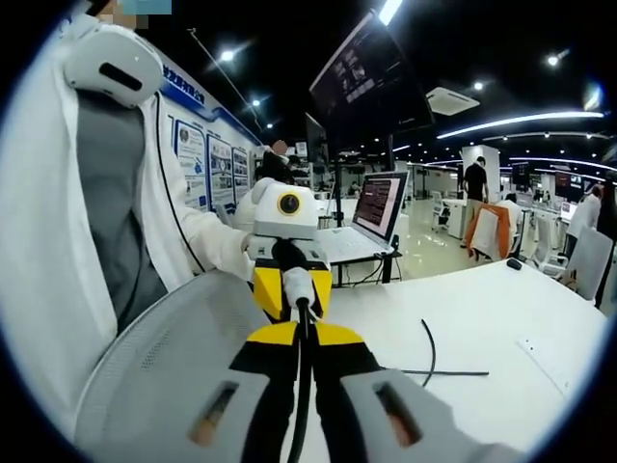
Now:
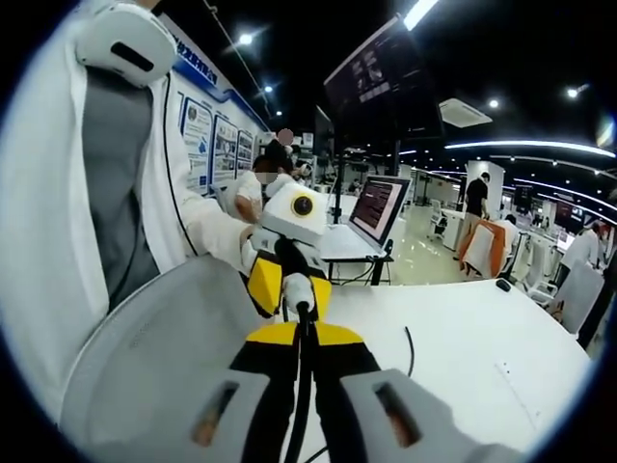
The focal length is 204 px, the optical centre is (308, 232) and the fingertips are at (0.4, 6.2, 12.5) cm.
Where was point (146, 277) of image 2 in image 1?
[153, 297]
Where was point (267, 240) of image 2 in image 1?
[264, 247]
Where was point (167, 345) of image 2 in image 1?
[181, 364]
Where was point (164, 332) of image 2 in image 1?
[177, 351]
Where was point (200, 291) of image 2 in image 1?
[210, 307]
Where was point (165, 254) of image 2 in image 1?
[171, 272]
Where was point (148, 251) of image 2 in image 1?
[154, 270]
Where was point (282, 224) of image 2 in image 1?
[274, 226]
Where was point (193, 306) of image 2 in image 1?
[204, 322]
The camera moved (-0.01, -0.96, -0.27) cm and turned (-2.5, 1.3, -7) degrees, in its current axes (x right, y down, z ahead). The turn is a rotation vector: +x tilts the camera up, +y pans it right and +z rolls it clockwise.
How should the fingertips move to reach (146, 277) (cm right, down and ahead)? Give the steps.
Match in image 1: (153, 297)
Lens distortion: too large to triangulate
Estimated depth ≈ 20.7 cm
Right of the camera ≈ -22.1 cm
Down from the camera ≈ 6.2 cm
From the fingertips = (right, down, depth) - fingertips = (-22.1, 6.2, 20.7) - (0.4, 6.2, 12.5) = (-22.5, 0.0, 8.2) cm
Between the fingers? no
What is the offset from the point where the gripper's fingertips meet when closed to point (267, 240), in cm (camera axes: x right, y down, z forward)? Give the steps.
Match in image 1: (264, 247)
Lens distortion: small
Corrected for the turn = (264, 247) rotated by (2.5, -1.3, 7) degrees = (258, 232)
Parallax in x = 258 - 267 = -9 px, too small to triangulate
Estimated depth ≈ 22.2 cm
Right of the camera = (x - centre x) × depth / focal length = (267 - 308) × 22.2 / 204 = -4.5 cm
Down from the camera = (y - centre y) × depth / focal length = (240 - 232) × 22.2 / 204 = 0.9 cm
From the fingertips = (right, down, depth) - fingertips = (-4.5, 0.9, 22.2) - (0.4, 6.2, 12.5) = (-4.9, -5.3, 9.7) cm
Between the fingers? no
